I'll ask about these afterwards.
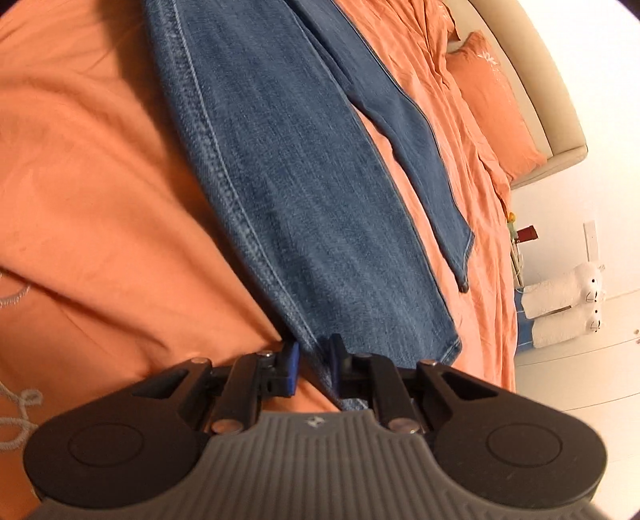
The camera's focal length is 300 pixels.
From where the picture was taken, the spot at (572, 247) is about 1386 mm away.
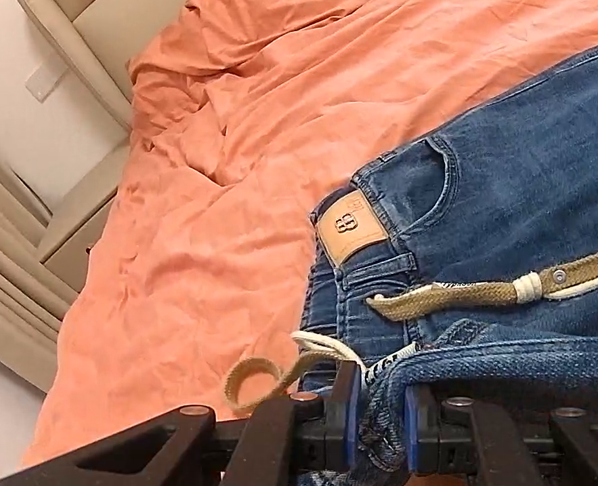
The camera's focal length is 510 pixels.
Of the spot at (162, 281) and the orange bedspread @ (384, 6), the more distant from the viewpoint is the orange bedspread @ (384, 6).
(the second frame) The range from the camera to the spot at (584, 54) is 392 mm.
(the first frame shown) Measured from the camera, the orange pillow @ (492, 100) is 924 mm away.
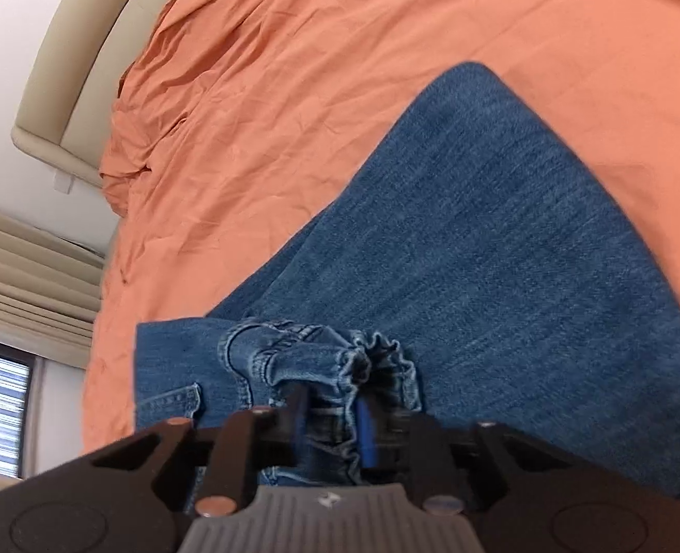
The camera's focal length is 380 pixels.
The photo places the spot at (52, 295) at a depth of 1317 mm.
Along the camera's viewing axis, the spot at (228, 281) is 329 mm out.
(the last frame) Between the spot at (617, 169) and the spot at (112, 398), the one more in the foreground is the spot at (617, 169).
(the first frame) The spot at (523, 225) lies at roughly 1440 mm from the camera.
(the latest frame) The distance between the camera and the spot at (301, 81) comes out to 359 mm.
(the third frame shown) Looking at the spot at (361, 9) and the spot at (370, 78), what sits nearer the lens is the spot at (370, 78).
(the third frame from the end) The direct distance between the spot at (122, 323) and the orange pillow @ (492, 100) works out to 1344 mm.
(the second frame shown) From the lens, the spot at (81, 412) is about 504 mm away.
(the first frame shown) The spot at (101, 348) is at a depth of 79 mm.
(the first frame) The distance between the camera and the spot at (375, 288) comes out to 197 mm.
